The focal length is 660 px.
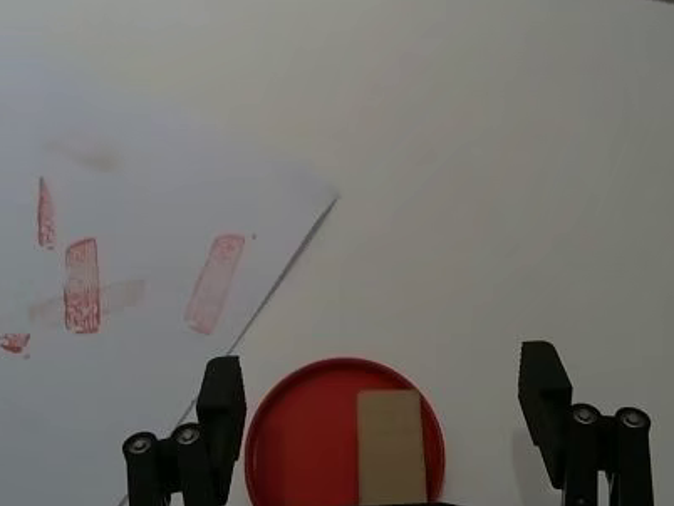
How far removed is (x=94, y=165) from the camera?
0.960 ft

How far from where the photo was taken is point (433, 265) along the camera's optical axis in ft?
0.88

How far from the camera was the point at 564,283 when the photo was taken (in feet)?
0.87

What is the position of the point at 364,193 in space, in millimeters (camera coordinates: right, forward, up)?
(12, 287, 26)

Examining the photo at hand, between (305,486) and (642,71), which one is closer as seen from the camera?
(305,486)

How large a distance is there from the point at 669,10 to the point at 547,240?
0.18 meters

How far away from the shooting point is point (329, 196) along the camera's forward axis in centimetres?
28.5

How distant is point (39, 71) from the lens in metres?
0.32

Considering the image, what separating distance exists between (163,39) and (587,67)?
219 mm

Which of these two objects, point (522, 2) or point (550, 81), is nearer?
point (550, 81)

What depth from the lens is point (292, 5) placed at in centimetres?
35.0

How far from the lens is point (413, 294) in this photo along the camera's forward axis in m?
0.26

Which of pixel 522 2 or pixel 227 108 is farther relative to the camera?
pixel 522 2

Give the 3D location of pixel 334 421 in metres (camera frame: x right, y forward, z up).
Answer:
(-0.001, 0.226, -0.056)

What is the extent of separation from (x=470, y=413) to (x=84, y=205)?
6.99 inches

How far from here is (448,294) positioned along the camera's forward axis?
0.26 metres

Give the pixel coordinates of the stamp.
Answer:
(391, 444)

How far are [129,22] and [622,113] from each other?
25.6 centimetres
